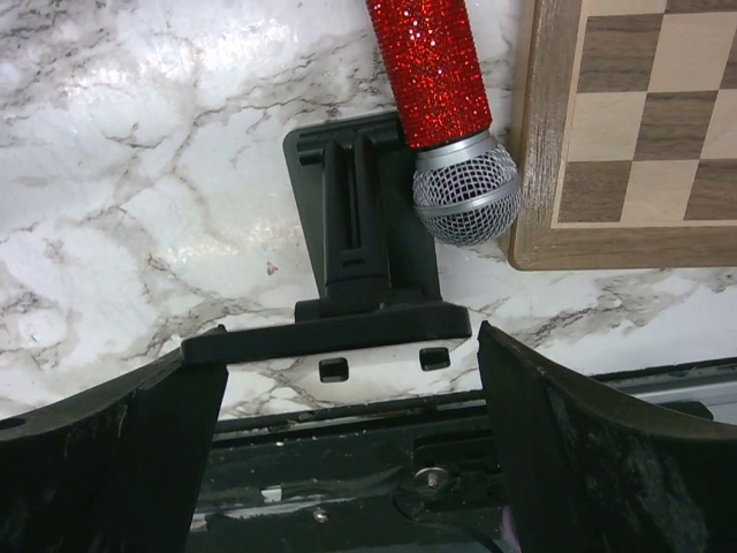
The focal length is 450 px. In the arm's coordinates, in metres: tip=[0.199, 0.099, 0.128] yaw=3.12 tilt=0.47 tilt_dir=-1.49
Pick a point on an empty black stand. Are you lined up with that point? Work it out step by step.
Empty black stand: at (369, 230)
Going straight down, the gripper lands at: (356, 316)
Error right in the picture ≈ 0.003 m
Error up in the picture ≈ 0.022 m
Picture right, in the arm's axes = (cos(yaw), sin(yaw)) = (cos(3.12), sin(3.12)) = (-1.000, 0.022)
Picture up, in the arm's axes = (-sin(yaw), cos(yaw)) = (-0.022, -1.000)
Move = error right · picture right + error up · picture up = 0.003 · (-1.000, 0.022) + 0.022 · (-0.022, -1.000) = (-0.003, -0.022) m
Goal = tip + move = (0.199, 0.099) + (-0.003, -0.022) = (0.196, 0.077) m
Length of the move = √((-0.003)² + (-0.022)²) = 0.022 m
Lined up (within 0.02 m)? 0.022 ≥ 0.02, so no
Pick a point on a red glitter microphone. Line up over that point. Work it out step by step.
Red glitter microphone: at (443, 93)
Going straight down, the gripper lands at: (356, 316)
Error right in the picture ≈ 0.032 m
Error up in the picture ≈ 0.073 m
Picture right, in the arm's axes = (cos(yaw), sin(yaw)) = (cos(3.12), sin(3.12)) = (-1.000, 0.022)
Picture up, in the arm's axes = (-sin(yaw), cos(yaw)) = (-0.022, -1.000)
Move = error right · picture right + error up · picture up = 0.032 · (-1.000, 0.022) + 0.073 · (-0.022, -1.000) = (-0.034, -0.072) m
Goal = tip + move = (0.199, 0.099) + (-0.034, -0.072) = (0.165, 0.027) m
Length of the move = √((-0.034)² + (-0.072)²) = 0.080 m
Lined up already (within 0.02 m)? 0.080 ≥ 0.02, so no
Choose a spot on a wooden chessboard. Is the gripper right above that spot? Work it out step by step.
Wooden chessboard: at (645, 115)
Going straight down, the gripper lands at: (356, 316)
Error right in the picture ≈ 0.126 m
Error up in the picture ≈ 0.063 m
Picture right, in the arm's axes = (cos(yaw), sin(yaw)) = (cos(3.12), sin(3.12)) = (-1.000, 0.022)
Picture up, in the arm's axes = (-sin(yaw), cos(yaw)) = (-0.022, -1.000)
Move = error right · picture right + error up · picture up = 0.126 · (-1.000, 0.022) + 0.063 · (-0.022, -1.000) = (-0.127, -0.060) m
Goal = tip + move = (0.199, 0.099) + (-0.127, -0.060) = (0.072, 0.039) m
Length of the move = √((-0.127)² + (-0.060)²) = 0.140 m
Lined up (within 0.02 m)? 0.140 ≥ 0.02, so no
